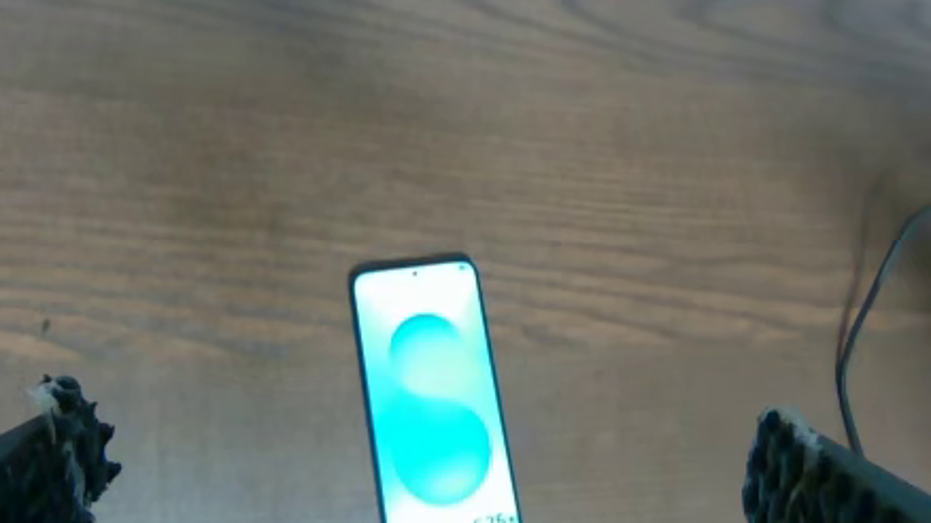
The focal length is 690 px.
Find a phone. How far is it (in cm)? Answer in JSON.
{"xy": [428, 364], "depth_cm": 38.1}
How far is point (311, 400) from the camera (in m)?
0.37
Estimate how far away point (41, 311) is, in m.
0.34
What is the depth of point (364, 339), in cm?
37.7
